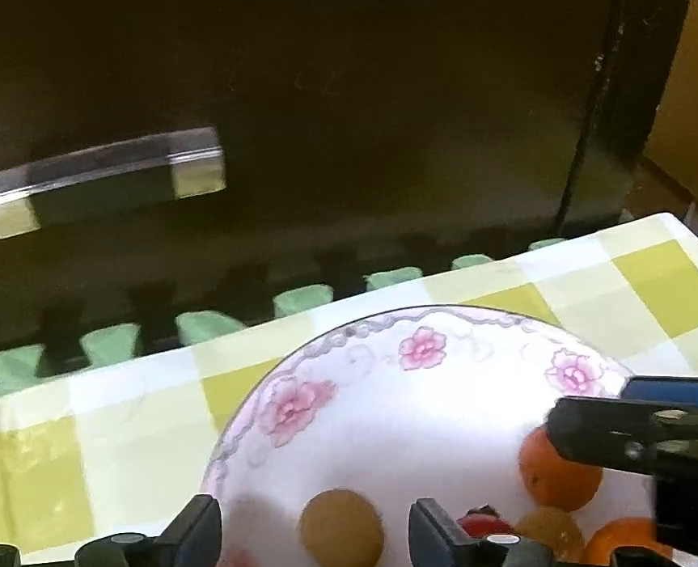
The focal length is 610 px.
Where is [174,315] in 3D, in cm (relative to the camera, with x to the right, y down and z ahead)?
(-8.1, 1.4, 27.4)

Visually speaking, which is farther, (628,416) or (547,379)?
(547,379)

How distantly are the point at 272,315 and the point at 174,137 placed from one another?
0.354 ft

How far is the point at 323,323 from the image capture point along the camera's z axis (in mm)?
272

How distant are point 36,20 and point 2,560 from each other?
16.9 centimetres

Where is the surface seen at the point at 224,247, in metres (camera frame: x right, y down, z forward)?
(-0.054, -0.017, 0.262)

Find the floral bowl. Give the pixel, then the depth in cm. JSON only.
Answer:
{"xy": [320, 384], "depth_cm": 22.4}

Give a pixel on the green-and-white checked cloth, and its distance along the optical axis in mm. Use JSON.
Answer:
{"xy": [37, 456], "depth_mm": 214}

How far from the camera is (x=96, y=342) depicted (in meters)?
0.259

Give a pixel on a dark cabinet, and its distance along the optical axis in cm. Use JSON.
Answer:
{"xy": [240, 68], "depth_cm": 21.2}

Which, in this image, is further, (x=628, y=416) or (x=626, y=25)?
(x=626, y=25)

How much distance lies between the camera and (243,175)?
0.796 feet

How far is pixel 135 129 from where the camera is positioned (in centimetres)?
21.2

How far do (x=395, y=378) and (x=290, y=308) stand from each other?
70mm

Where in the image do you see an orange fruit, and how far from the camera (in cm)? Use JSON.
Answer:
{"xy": [552, 484], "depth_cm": 19.5}

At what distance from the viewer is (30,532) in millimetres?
191

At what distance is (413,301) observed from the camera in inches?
11.12

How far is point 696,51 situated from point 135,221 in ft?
2.626

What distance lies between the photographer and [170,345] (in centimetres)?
26.5

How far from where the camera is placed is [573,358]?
0.766 ft

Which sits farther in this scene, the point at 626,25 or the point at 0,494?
the point at 626,25

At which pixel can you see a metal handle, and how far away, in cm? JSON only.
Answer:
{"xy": [101, 181], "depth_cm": 20.2}
